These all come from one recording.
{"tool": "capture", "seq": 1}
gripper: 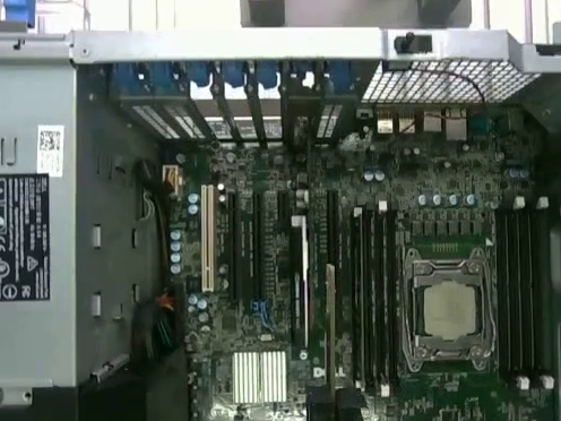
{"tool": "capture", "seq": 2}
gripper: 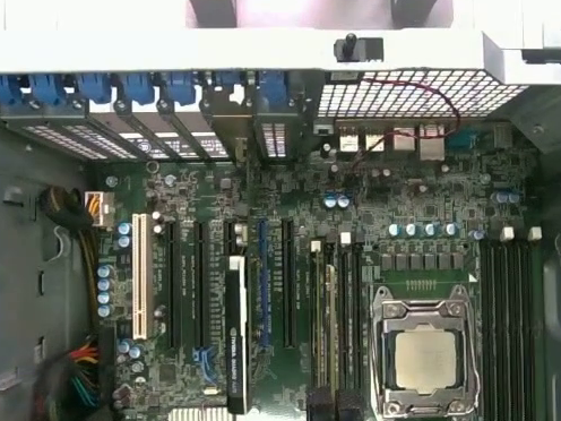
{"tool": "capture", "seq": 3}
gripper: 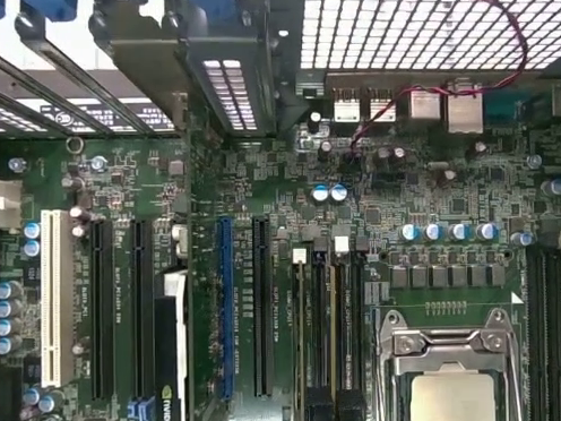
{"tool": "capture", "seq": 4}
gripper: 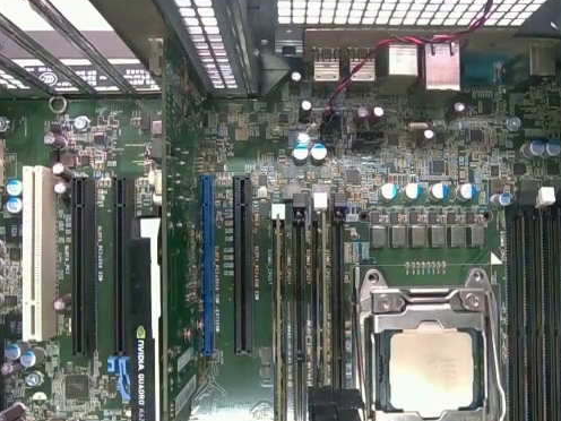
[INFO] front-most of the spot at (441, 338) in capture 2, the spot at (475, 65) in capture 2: spot at (475, 65) in capture 2
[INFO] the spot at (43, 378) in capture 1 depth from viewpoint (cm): 22.5
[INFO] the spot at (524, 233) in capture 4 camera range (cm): 23.1
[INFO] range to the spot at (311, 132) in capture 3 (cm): 23.7
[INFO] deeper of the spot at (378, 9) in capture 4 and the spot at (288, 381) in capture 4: spot at (288, 381) in capture 4
